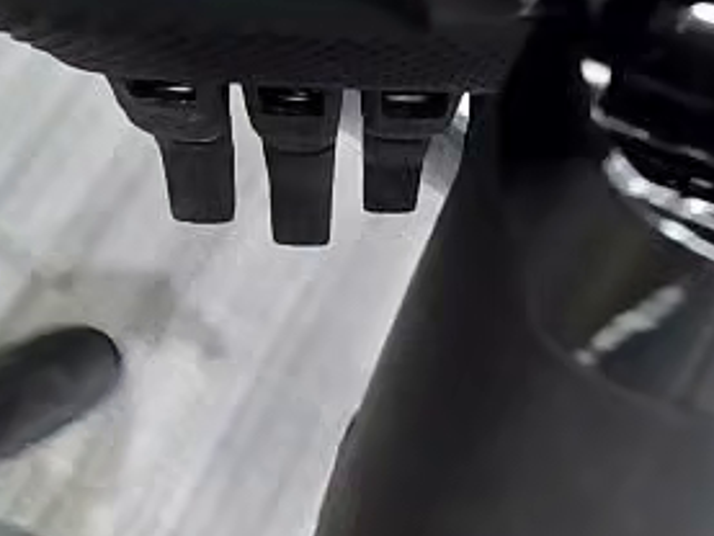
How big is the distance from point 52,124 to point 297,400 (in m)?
0.31

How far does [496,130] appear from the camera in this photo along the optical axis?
0.272 ft

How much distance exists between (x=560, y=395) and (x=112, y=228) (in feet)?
2.02

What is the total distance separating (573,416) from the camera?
0.268ft

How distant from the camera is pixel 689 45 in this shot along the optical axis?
0.07 m

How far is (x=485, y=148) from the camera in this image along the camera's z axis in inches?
3.36

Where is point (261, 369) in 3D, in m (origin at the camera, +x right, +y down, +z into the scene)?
(-0.081, 0.087, 0.682)

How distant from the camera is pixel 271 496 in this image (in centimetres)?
67.2

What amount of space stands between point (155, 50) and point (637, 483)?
0.07 meters

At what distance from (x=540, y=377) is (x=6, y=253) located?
24.34 inches

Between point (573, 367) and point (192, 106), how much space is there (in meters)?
0.07

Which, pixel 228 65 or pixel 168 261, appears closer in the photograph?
pixel 228 65

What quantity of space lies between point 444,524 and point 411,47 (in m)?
0.06

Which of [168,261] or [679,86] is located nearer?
[679,86]

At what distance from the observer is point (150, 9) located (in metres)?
0.07

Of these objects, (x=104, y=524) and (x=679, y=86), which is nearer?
(x=679, y=86)

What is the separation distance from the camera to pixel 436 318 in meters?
0.10

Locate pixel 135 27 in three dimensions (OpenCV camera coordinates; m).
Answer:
(-0.021, -0.023, 0.073)

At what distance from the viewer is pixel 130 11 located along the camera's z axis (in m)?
0.07

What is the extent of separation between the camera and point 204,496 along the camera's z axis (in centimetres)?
65.5

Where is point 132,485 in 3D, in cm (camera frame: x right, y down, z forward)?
(-17.6, 17.0, 63.4)
